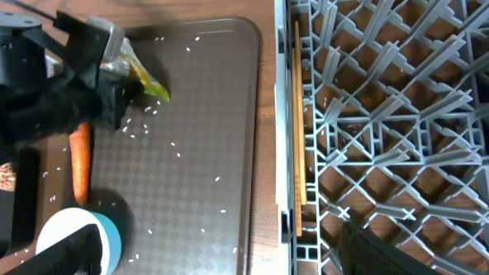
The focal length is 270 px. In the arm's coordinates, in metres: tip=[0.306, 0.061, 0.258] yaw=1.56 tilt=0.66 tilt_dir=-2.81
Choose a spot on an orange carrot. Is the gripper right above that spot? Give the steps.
Orange carrot: at (84, 135)
Going straight down, the gripper lands at: (275, 212)
Offset right in the image ≈ -0.288 m
Offset up in the image ≈ 0.113 m
Image right, in the arm's axes = (cos(yaw), sin(yaw)) = (cos(1.56), sin(1.56)) = (0.011, 1.000)
Image up, in the arm's axes = (-sin(yaw), cos(yaw)) = (-1.000, 0.011)
Move = offset right × image right + offset up × image up = -0.288 × (0.011, 1.000) + 0.113 × (-1.000, 0.011) = (-0.116, -0.287) m
Target = tip + move = (0.306, 0.061) + (-0.116, -0.287) = (0.190, -0.226) m
Length of the move = √((-0.116)² + (-0.287)²) = 0.310 m
Lined up (within 0.02 m)? 0.310 ≥ 0.02, so no
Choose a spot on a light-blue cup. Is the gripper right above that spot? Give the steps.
Light-blue cup: at (71, 218)
Going straight down, the gripper lands at: (275, 212)
Offset right in the image ≈ -0.276 m
Offset up in the image ≈ -0.012 m
Image right, in the arm's axes = (cos(yaw), sin(yaw)) = (cos(1.56), sin(1.56)) = (0.011, 1.000)
Image up, in the arm's axes = (-sin(yaw), cos(yaw)) = (-1.000, 0.011)
Move = offset right × image right + offset up × image up = -0.276 × (0.011, 1.000) + (-0.012) × (-1.000, 0.011) = (0.009, -0.276) m
Target = tip + move = (0.306, 0.061) + (0.009, -0.276) = (0.315, -0.215) m
Length of the move = √(0.009² + (-0.276)²) = 0.276 m
Lined up (within 0.02 m)? 0.276 ≥ 0.02, so no
